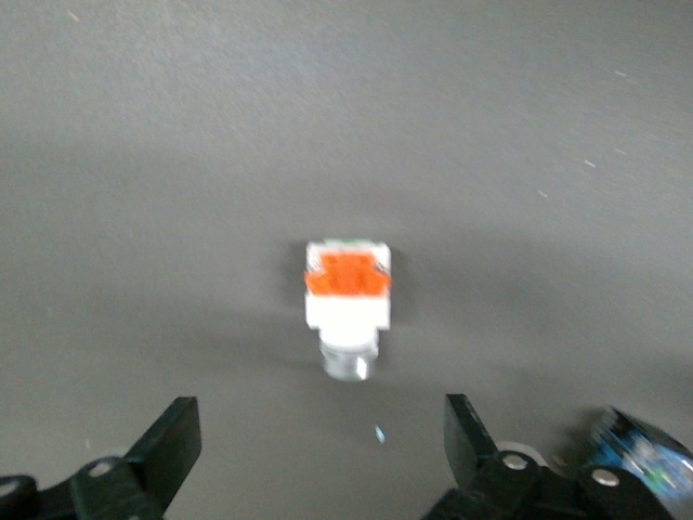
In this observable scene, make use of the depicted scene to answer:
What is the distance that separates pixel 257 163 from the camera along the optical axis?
0.199 m

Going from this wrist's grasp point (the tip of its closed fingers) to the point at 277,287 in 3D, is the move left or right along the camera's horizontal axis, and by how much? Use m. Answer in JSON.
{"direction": "left", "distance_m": 0.026}

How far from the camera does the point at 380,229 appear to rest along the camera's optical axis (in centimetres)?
20.5

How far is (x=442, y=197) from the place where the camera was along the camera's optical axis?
0.200m

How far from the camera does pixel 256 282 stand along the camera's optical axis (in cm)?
21.4

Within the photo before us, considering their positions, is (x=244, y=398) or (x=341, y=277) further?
(x=244, y=398)

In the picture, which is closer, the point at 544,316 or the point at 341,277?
the point at 341,277

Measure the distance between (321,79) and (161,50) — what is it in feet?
0.239

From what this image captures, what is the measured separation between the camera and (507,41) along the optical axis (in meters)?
0.182

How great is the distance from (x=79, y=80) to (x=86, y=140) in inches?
1.04

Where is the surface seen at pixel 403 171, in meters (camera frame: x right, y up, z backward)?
(0.025, 0.044, -0.198)

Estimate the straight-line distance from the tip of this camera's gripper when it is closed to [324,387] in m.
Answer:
0.065

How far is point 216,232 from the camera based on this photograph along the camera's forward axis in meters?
0.208

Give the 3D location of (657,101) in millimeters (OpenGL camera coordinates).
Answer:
(138, 73, -187)

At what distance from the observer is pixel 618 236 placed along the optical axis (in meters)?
0.203

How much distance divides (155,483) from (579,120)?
0.711ft

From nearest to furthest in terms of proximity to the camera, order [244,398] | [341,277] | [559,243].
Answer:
[341,277]
[559,243]
[244,398]

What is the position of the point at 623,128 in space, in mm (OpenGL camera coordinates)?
(125, 62, -190)

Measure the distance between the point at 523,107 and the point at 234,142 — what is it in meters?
0.134

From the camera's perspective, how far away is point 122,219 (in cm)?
20.8

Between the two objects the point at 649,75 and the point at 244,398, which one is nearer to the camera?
the point at 649,75

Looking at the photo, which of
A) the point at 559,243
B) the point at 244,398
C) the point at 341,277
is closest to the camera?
the point at 341,277

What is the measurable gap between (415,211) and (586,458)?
0.170m

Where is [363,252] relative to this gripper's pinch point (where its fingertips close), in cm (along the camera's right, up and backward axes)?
(1.6, 6.7, -1.9)

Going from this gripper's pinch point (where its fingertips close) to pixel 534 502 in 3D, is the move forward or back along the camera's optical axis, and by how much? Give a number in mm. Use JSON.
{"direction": "back", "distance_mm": 69}

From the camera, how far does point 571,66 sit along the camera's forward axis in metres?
0.184

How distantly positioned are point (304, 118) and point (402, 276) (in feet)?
0.292
